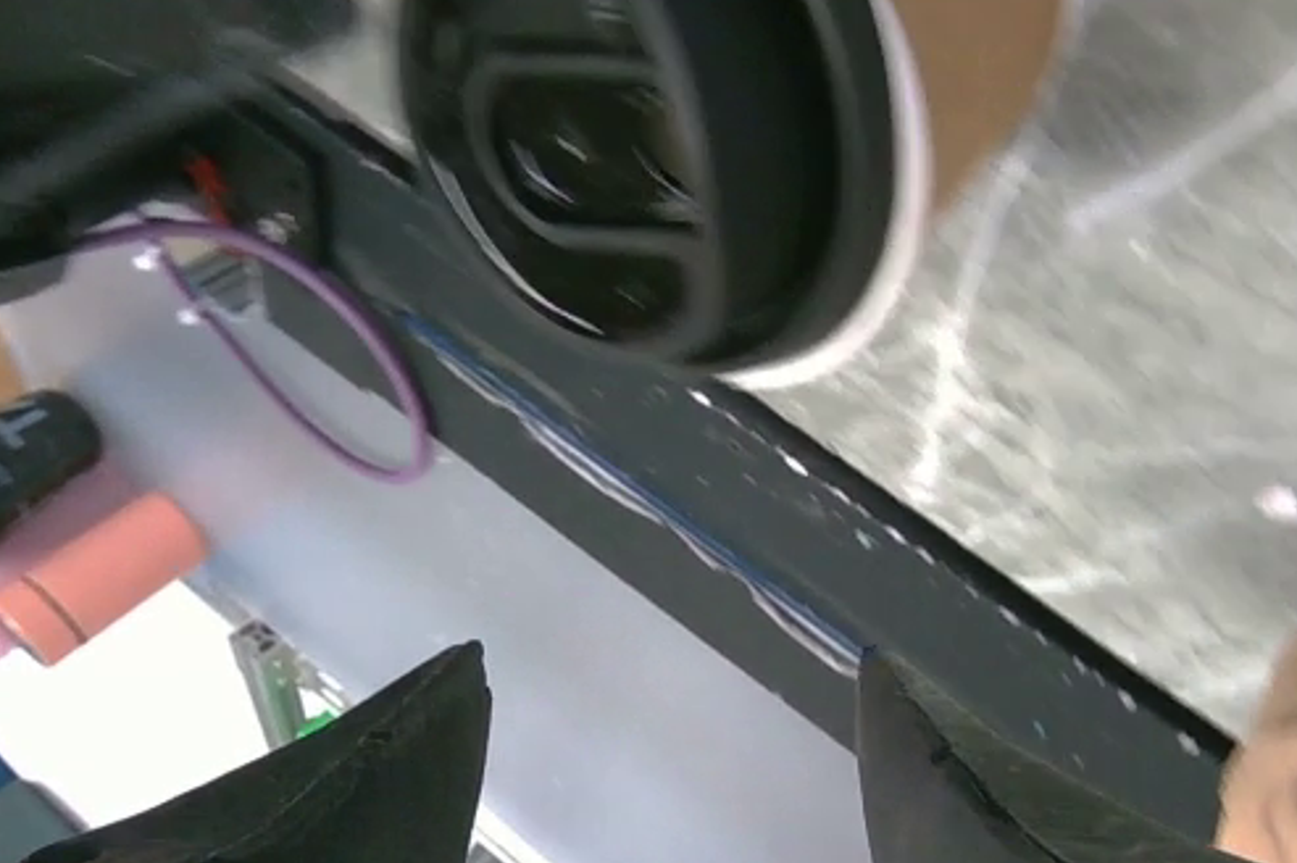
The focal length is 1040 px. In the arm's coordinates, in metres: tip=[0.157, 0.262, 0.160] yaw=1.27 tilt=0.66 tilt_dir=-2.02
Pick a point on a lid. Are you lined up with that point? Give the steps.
Lid: at (630, 132)
Spot straight below the gripper: (1085, 255)
Gap right in the image ≈ -0.035 m
Gap up in the image ≈ 0.057 m
Image right, in the arm's axes = (cos(yaw), sin(yaw)) = (cos(1.27), sin(1.27)) = (0.296, 0.955)
Image up, in the arm's axes = (-sin(yaw), cos(yaw)) = (-0.955, 0.296)
Move = gap right * image right + gap up * image up = -0.035 * (0.296, 0.955) + 0.057 * (-0.955, 0.296) = (-0.065, -0.017) m
Target = tip + move = (0.157, 0.262) + (-0.065, -0.017) = (0.092, 0.245) m
Length of the move = sqrt((-0.065)^2 + (-0.017)^2) = 0.067 m
Lined up (within 0.02 m)? 0.067 >= 0.02, so no
